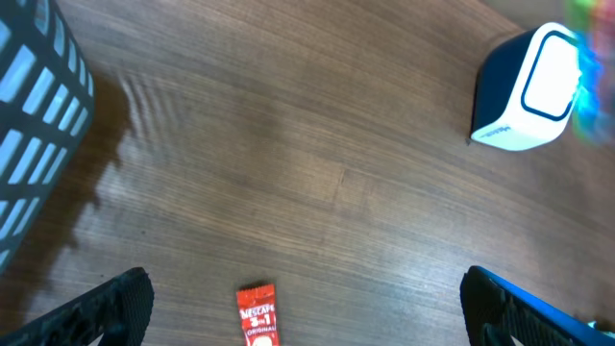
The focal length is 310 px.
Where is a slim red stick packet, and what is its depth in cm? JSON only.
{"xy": [257, 298], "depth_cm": 28.5}
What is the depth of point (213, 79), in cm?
30.0
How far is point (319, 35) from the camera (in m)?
0.339
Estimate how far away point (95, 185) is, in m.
0.261
